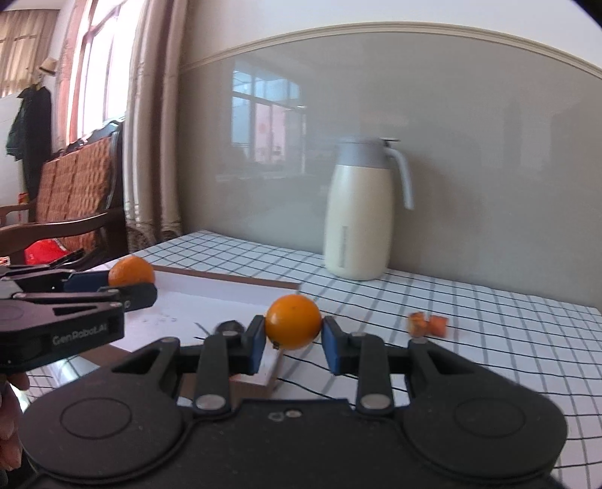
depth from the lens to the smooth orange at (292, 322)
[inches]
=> 5.5 in
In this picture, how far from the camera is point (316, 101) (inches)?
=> 23.2 in
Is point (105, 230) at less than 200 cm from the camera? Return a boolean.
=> true
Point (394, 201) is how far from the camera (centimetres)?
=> 57.6 cm
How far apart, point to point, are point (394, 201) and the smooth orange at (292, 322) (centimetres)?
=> 51.1 cm
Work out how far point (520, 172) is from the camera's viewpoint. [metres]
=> 0.422 m
